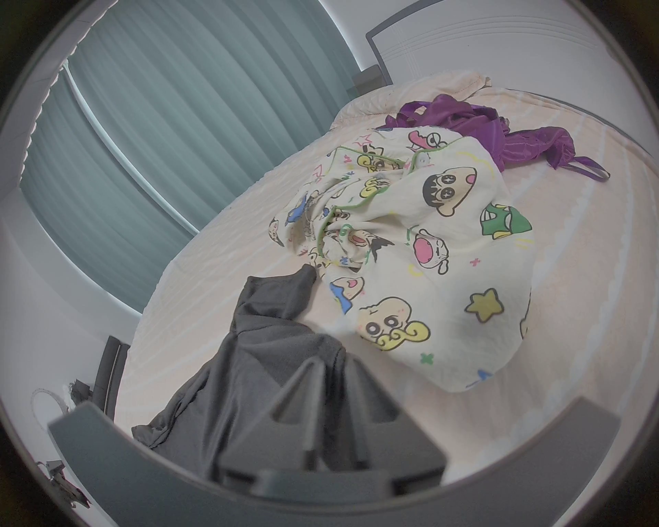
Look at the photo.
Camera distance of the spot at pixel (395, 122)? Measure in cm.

~20.4 cm

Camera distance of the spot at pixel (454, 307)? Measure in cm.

~9.9 cm

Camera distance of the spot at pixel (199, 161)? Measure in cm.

~100.0 cm

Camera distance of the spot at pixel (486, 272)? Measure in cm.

~9.6 cm

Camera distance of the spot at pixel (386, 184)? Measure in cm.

~14.3 cm

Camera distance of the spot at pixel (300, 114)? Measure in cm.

~102.5 cm

